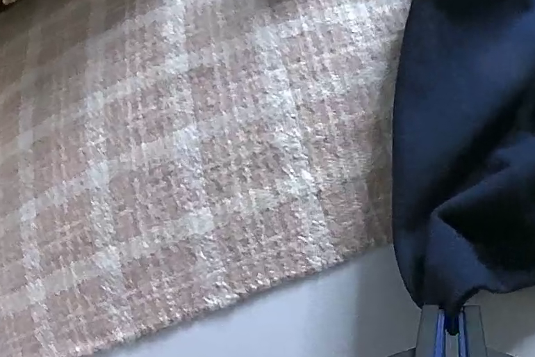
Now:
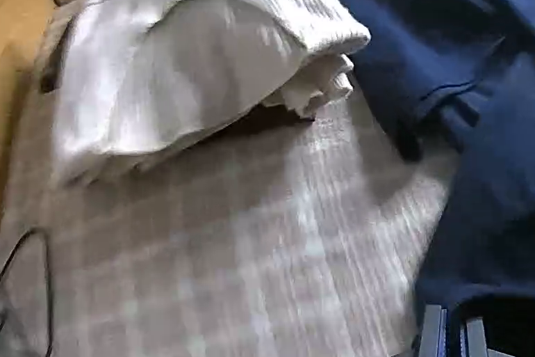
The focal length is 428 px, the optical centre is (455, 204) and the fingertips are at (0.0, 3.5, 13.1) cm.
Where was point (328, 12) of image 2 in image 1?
out of view
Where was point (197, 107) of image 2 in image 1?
out of view
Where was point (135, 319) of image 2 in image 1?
out of view
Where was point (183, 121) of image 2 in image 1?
out of view
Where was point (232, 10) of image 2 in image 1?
out of view
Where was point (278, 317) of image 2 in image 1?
[119, 163]
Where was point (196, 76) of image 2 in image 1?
out of view
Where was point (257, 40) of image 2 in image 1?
out of view
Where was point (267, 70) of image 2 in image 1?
out of view
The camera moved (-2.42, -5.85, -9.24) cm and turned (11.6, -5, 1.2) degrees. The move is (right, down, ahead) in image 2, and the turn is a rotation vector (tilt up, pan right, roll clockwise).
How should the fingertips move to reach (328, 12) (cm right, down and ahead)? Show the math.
Match in image 1: out of view, so can't triangulate
Depth by eye ≈ 27.2 cm
Right of the camera ≈ -9.0 cm
Down from the camera ≈ -13.5 cm
Offset = (right, down, depth) − fingertips = (-9.0, -13.5, 27.2) − (0.0, 3.5, 13.1) = (-9.0, -17.0, 14.1) cm
Would closing now pinch that exact spot? no
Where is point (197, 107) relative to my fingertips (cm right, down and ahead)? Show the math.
Match in image 1: out of view, so can't triangulate
Depth by eye ≈ 24.5 cm
Right of the camera ≈ -17.3 cm
Down from the camera ≈ -6.5 cm
Offset = (right, down, depth) − fingertips = (-17.3, -6.5, 24.5) − (0.0, 3.5, 13.1) = (-17.3, -10.0, 11.4) cm
Would closing now pinch that exact spot? no
